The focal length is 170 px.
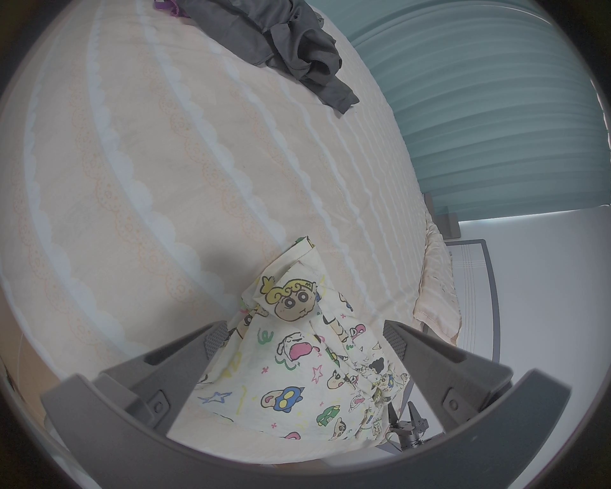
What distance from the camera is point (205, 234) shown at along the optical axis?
0.389ft

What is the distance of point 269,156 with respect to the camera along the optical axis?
164mm

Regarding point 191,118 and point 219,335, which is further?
point 191,118

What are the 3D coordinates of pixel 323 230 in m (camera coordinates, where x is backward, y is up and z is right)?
(-0.213, 0.018, 0.024)

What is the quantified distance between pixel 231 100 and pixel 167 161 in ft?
0.332

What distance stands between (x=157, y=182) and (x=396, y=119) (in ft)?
4.978

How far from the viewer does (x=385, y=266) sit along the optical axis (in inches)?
13.85

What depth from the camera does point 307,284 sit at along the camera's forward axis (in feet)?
0.479

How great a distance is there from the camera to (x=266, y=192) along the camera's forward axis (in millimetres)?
159

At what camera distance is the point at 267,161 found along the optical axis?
0.162m

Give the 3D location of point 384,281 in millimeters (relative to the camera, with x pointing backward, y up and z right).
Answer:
(-343, -81, 178)

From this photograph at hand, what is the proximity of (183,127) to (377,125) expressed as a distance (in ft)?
1.953

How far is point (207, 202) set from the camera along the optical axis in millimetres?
121

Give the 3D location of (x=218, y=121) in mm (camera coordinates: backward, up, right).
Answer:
(-125, 119, -83)

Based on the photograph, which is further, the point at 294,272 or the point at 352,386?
the point at 352,386

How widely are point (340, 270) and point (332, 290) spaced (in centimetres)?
4.6

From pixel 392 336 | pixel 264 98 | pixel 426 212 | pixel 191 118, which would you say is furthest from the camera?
pixel 426 212

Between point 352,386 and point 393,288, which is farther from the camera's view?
point 393,288

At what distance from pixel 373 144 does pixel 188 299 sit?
1.705 feet

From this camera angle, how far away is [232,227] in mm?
135

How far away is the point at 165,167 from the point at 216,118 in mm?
71

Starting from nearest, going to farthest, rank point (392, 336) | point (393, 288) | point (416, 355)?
point (416, 355), point (392, 336), point (393, 288)

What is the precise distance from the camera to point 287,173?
7.05 inches
